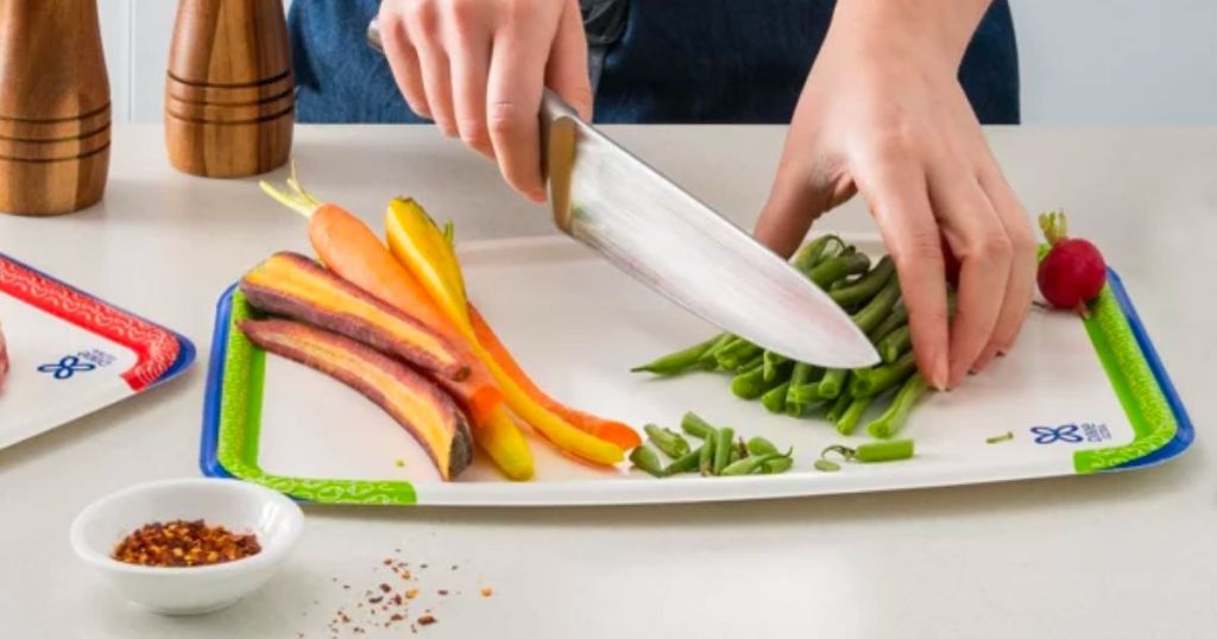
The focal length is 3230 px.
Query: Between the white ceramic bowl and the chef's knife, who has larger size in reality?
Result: the chef's knife
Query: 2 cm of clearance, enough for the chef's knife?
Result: no
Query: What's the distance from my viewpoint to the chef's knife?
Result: ~158 cm
